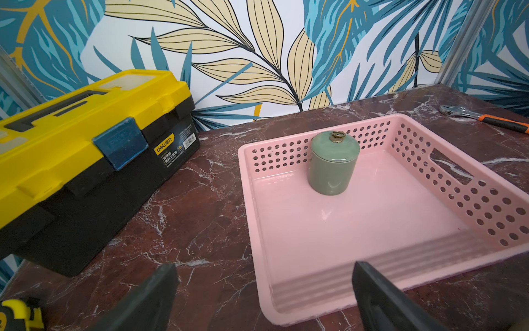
Tell me whether the jaws would still fall short of the yellow-and-black toolbox @ (91, 149) once pushed 0.13 metres along their axis. yes
Would the hand remain short of the yellow-green canister @ (335, 148) following a 0.3 metres forward move along its axis? no
Is the yellow-and-black toolbox @ (91, 149) positioned to the left or right of the gripper in this frame? left
Is the yellow-green canister @ (335, 148) left or right of the gripper, and by how much (metres)? Roughly is fine. 0.12 metres to the right
